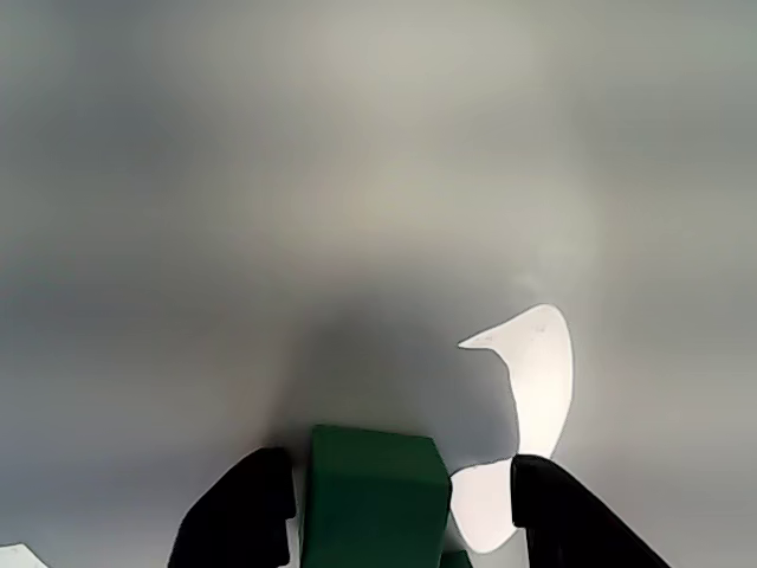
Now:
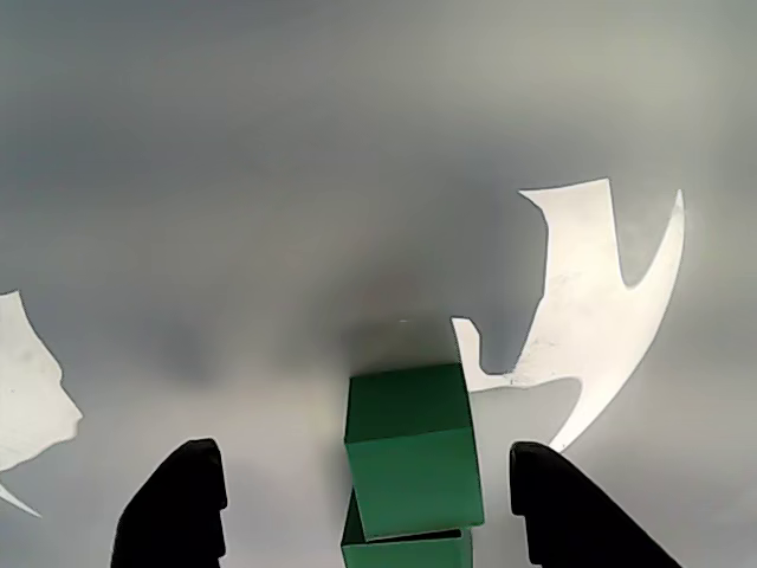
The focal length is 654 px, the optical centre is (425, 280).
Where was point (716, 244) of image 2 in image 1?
[660, 222]
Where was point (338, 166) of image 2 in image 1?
[249, 256]
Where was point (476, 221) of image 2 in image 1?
[399, 274]
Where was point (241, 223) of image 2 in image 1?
[175, 336]
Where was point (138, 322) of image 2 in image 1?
[110, 456]
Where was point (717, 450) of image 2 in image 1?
[736, 430]
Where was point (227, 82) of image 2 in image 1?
[126, 203]
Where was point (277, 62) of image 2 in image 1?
[165, 171]
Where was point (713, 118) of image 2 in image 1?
[614, 95]
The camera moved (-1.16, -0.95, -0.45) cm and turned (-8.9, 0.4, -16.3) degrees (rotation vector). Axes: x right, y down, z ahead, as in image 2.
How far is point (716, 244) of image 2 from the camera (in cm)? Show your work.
In image 1: (660, 222)
Lens distortion: too large to triangulate
Depth ~ 13.1 cm
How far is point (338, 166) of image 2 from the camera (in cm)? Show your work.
In image 1: (249, 256)
Lens distortion: small
With the camera's turn undone = (249, 256) rotated by (8.9, -0.4, 16.3) degrees = (269, 103)
Shift in x = 269 - 338 = -69 px
Pixels from centre = 269 - 425 = -156 px
Depth = (focal length * move right - pixels from centre * move ahead) / shift = (654 * (-1.16) - (-156) * (-0.45)) / (-69) = (-758.64 - 70.2) / (-69) = -828.84 / (-69) = 12.0 cm
